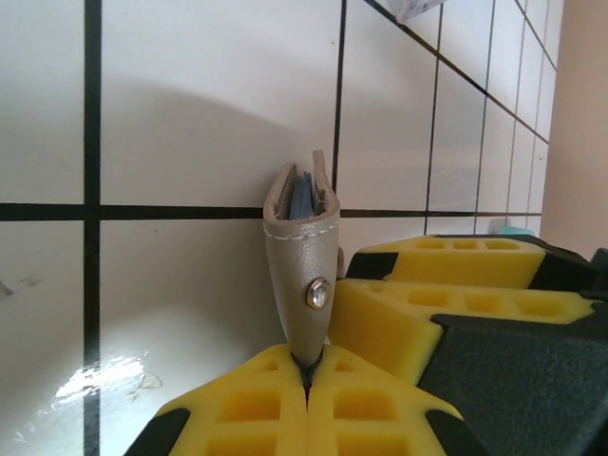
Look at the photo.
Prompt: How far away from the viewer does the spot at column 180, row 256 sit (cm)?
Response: About 11.4 cm from the camera.

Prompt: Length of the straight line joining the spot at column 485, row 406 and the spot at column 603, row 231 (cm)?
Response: 60.5 cm or so.

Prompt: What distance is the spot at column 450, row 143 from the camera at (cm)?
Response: 26.2 cm from the camera.

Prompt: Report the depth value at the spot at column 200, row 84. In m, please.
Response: Roughly 0.114 m.

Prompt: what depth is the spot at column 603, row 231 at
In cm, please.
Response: Close to 53.5 cm.

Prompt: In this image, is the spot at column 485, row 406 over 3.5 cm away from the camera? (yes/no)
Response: yes

